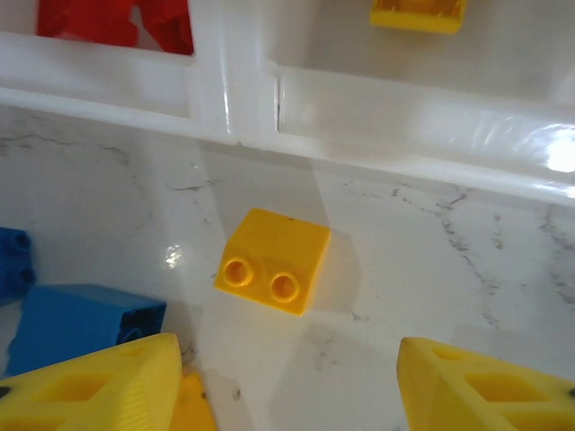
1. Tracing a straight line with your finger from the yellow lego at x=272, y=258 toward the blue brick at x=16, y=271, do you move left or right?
left
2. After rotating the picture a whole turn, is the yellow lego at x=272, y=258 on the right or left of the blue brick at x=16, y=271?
right
